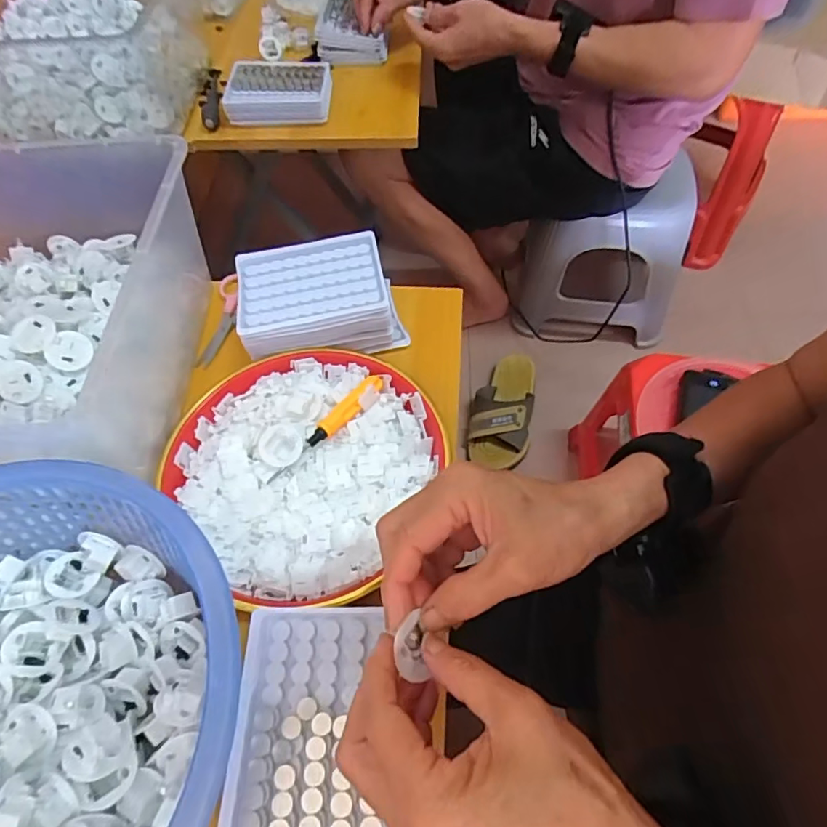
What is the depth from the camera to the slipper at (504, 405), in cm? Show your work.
Opposite edges: (509, 355), (494, 469)
Physical span parallel to the image plane ≈ 22.1 cm
Span in the image = √((509 − 494)² + (469 − 355)²) = 115 px
Focal length ≈ 540 px
Distance from the camera = focal length × physical span ÷ span in the image = 540 × 22.1 ÷ 115 = 103.8 cm
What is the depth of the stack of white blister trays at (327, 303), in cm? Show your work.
Opposite edges: (236, 318), (398, 318)
Physical span parallel to the image plane ≈ 15.2 cm
Span in the image = 398 − 236 = 162 px
Distance from the camera = focal length × physical span ÷ span in the image = 540 × 15.2 ÷ 162 = 50.7 cm
